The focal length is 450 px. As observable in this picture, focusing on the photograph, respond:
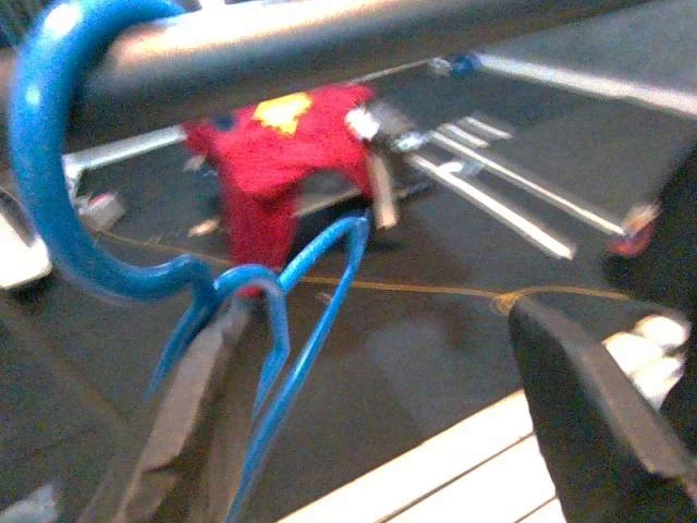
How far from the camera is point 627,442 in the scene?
0.210ft

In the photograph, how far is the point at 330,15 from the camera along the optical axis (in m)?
0.099

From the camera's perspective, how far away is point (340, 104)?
1236mm

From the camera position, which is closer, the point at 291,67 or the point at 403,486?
the point at 291,67

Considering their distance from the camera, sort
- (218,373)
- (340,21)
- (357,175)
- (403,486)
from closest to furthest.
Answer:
(218,373)
(340,21)
(403,486)
(357,175)

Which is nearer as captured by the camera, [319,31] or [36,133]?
[36,133]

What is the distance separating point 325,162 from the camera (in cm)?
118.0

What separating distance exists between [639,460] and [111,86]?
0.347ft

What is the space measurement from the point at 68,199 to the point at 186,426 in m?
0.044

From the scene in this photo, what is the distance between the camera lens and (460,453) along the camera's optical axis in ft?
3.052

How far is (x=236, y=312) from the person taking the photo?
89 mm

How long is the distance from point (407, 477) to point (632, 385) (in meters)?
0.949

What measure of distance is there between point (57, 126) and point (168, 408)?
52mm

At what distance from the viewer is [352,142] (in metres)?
1.184

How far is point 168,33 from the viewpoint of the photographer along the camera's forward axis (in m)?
0.085

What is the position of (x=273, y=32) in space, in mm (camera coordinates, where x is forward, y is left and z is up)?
(103, 18, 52)

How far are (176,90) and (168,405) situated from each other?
6.2 centimetres

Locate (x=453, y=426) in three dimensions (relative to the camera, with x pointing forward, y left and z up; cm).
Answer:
(96.8, -22.0, -36.3)

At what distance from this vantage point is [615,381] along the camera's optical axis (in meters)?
0.071

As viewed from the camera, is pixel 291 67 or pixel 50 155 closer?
pixel 50 155

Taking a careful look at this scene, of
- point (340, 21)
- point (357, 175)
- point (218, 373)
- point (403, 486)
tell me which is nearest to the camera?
point (218, 373)

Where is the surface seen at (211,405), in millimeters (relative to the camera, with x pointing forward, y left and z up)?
(69, 22, -23)

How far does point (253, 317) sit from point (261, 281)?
15 mm
